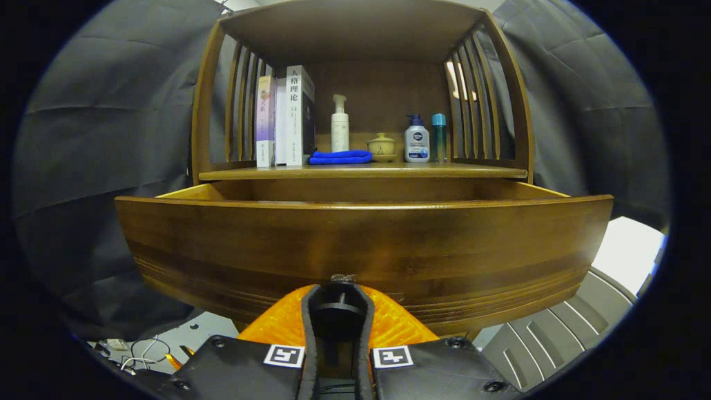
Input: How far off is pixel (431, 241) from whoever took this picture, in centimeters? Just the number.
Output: 14.4
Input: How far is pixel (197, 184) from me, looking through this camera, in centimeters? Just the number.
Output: 30.5
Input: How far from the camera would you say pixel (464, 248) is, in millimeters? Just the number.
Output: 145
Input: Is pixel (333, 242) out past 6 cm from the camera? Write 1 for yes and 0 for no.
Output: 1
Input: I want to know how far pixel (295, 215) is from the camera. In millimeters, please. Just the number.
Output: 140
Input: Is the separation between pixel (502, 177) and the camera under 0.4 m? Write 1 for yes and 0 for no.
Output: 1
